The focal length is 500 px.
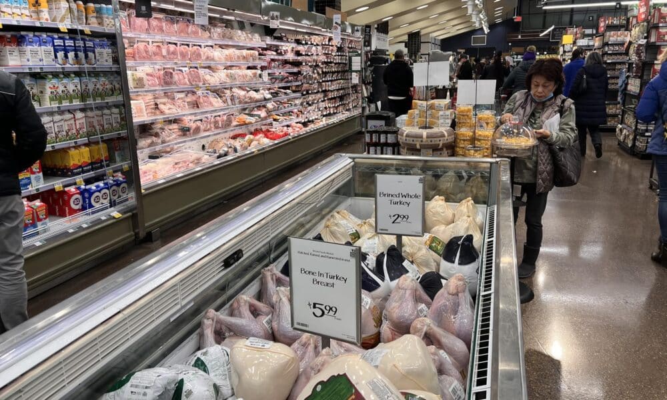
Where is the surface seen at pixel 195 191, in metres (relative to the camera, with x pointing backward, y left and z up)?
(-5.66, 1.58, 0.09)

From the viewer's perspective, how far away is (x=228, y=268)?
1.67m

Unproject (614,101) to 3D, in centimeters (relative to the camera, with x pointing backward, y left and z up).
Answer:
(-1212, -686, 242)

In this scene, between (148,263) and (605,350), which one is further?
(605,350)

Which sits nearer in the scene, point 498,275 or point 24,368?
point 24,368

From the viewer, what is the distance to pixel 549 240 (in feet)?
16.0

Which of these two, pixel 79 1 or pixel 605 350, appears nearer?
pixel 605 350

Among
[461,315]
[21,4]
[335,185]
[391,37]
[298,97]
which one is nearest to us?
[461,315]

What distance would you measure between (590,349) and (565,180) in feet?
3.87

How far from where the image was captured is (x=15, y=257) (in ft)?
10.0

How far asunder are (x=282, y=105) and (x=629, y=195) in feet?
18.0

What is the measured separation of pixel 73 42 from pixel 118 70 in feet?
1.44

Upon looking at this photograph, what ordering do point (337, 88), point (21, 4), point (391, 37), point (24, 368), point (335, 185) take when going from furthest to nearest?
1. point (391, 37)
2. point (337, 88)
3. point (21, 4)
4. point (335, 185)
5. point (24, 368)

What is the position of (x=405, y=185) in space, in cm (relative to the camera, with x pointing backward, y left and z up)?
(-212, -31, 6)

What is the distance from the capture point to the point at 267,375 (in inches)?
49.1

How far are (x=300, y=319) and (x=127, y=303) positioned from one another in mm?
465

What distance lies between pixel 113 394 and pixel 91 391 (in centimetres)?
9

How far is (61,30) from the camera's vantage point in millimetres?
3863

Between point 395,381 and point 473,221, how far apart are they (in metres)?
1.45

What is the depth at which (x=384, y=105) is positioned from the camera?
1030 cm

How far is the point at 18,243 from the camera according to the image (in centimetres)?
307

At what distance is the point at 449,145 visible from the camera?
4105mm

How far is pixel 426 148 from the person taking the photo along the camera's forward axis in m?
3.98
